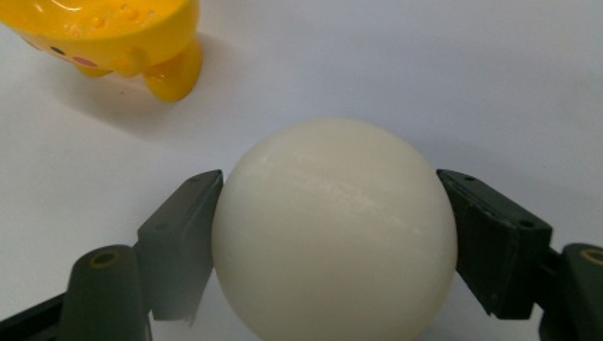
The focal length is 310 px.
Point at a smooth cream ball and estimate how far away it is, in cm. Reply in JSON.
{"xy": [336, 230], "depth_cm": 6.8}
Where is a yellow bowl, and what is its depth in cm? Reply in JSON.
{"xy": [128, 37], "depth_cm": 12.8}
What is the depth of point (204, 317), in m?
0.14
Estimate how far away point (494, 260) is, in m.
0.07
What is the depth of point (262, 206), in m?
0.07
